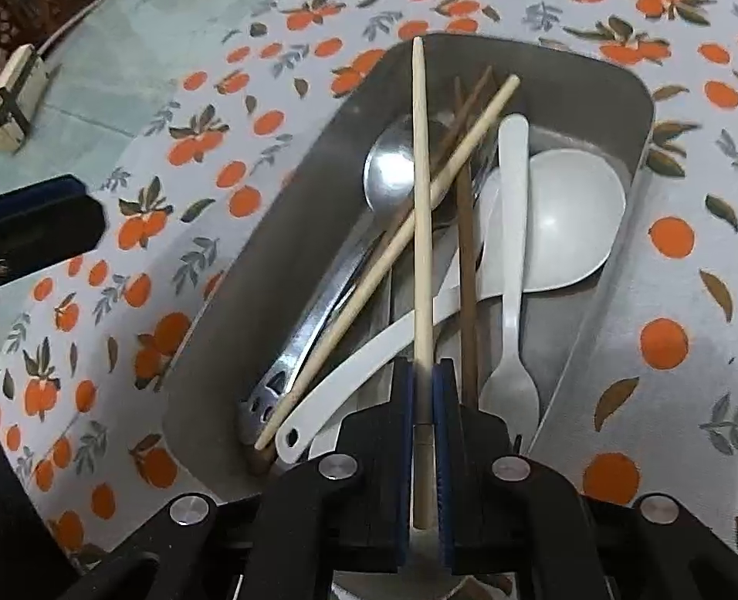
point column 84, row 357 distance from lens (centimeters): 26
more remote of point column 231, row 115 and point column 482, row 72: point column 231, row 115
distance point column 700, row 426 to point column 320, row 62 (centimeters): 31
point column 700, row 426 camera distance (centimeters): 14
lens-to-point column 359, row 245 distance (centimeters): 22
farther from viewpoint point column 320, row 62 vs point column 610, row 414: point column 320, row 62
